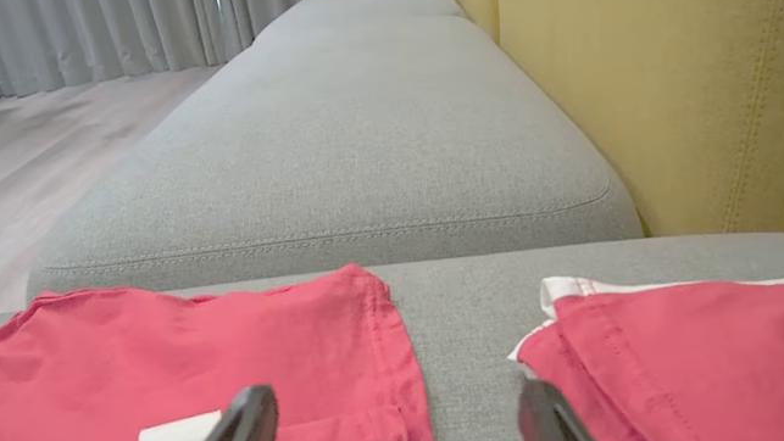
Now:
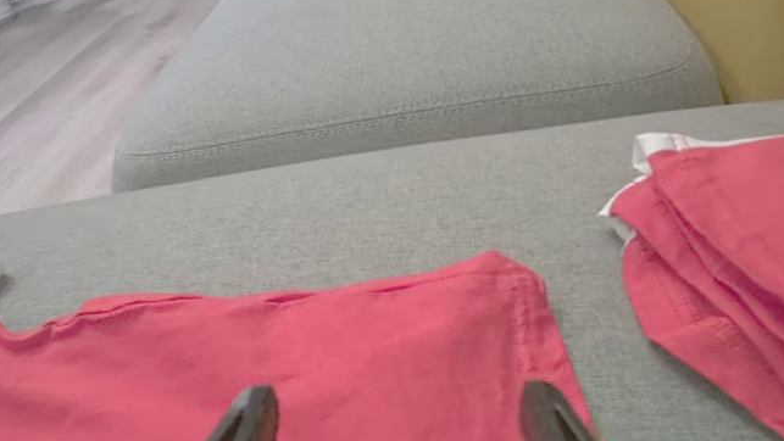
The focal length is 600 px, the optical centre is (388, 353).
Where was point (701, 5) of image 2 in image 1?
[618, 142]
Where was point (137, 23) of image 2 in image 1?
[95, 133]
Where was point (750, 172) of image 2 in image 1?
[657, 323]
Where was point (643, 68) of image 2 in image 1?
[564, 200]
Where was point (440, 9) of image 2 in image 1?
[372, 138]
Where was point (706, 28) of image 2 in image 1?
[624, 163]
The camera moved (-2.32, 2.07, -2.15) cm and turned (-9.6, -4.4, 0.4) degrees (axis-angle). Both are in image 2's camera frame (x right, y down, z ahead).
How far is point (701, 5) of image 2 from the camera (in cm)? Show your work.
In image 1: (618, 142)
Lens distortion: small
Corrected for the turn = (618, 142) rotated by (9.6, 4.4, -0.4) degrees = (692, 9)
Parallax in x = 692 - 701 = -9 px, too small to triangulate
Estimated depth ~ 54.3 cm
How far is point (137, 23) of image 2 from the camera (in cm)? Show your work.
In image 1: (95, 133)
Lens distortion: small
Corrected for the turn = (95, 133) rotated by (9.6, 4.4, -0.4) degrees = (128, 23)
Parallax in x = 128 - 137 = -9 px, too small to triangulate
Estimated depth ~ 226.3 cm
